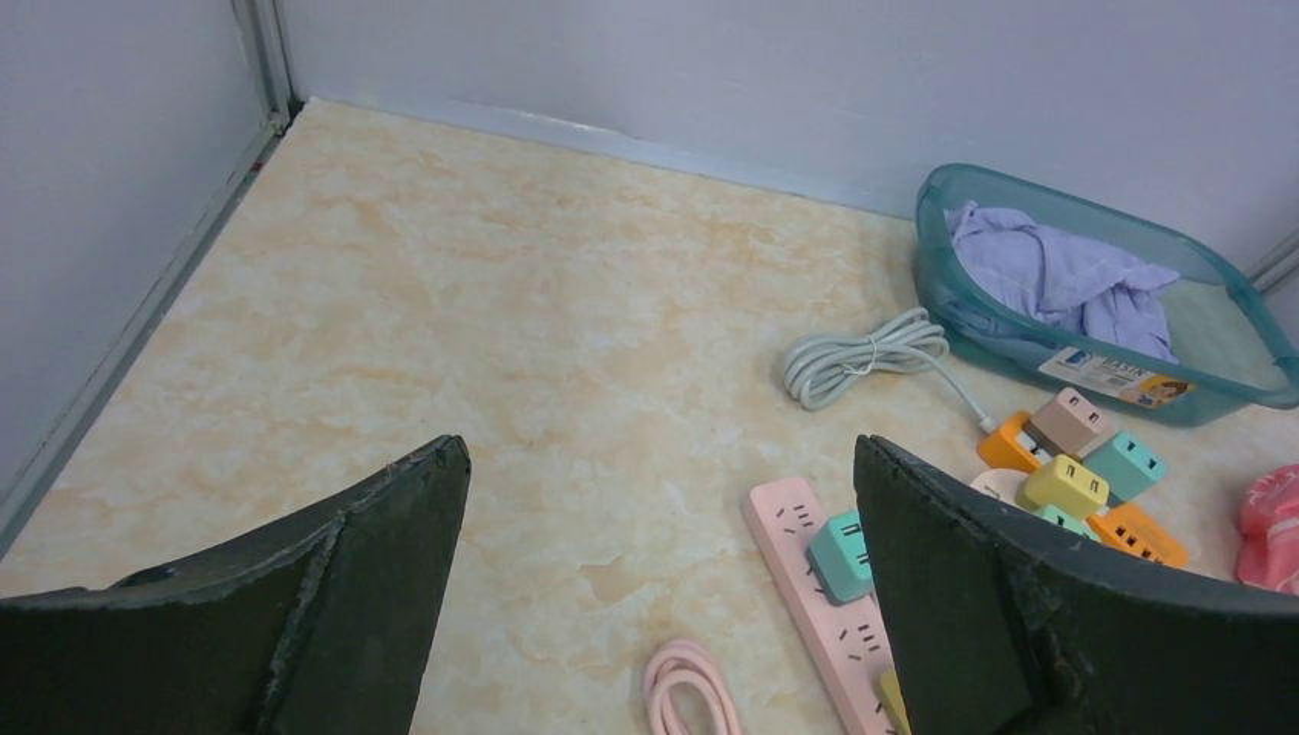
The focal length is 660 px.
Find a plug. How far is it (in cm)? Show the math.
Position in the image: (1125, 463)
Opposite edges: (1105, 443), (1147, 487)
Span in the image = sqrt((1147 - 1105)^2 + (487 - 443)^2) = 61 px
Physical span: about 4.2 cm
Depth = focal length * physical span / span in the image = 660 * 4.2 / 61 = 45.4 cm
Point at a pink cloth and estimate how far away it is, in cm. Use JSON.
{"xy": [1269, 512], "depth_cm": 52.4}
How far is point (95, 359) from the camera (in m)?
0.433
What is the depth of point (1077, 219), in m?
0.711
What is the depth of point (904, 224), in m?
0.754
